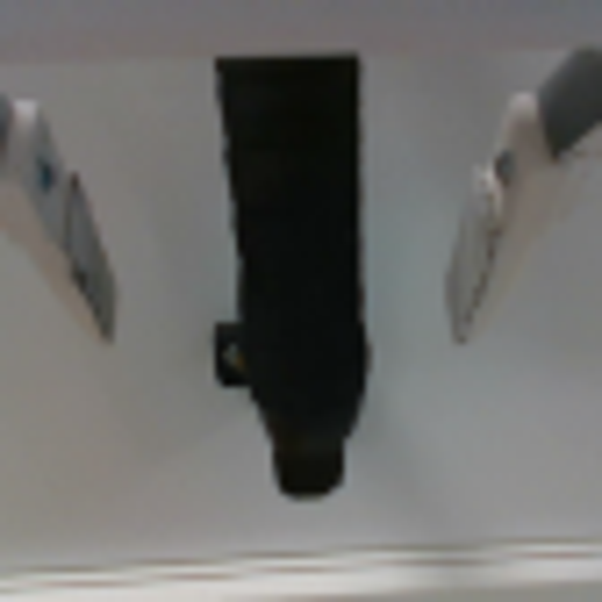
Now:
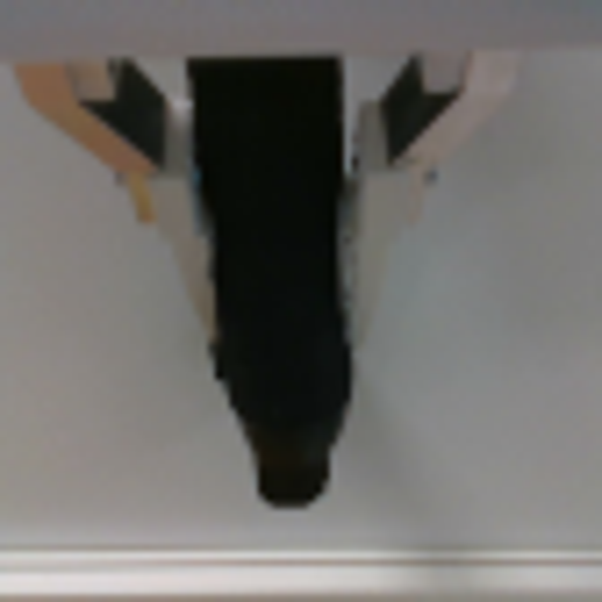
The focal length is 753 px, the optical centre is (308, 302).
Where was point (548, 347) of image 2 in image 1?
hidden
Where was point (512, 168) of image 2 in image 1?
hidden
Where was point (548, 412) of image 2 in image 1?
hidden
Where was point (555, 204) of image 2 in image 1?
hidden
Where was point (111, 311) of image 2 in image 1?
out of view
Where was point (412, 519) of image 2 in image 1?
[204, 528]
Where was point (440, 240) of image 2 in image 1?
[182, 248]
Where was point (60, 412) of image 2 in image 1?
out of view
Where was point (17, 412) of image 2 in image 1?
out of view
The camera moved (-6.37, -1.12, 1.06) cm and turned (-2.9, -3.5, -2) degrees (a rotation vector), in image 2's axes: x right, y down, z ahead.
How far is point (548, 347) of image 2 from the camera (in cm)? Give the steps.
In image 1: hidden, so can't triangulate
Depth by eye ≈ 24.3 cm
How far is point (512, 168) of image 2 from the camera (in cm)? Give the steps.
In image 1: hidden, so can't triangulate
Depth by eye ≈ 21.3 cm
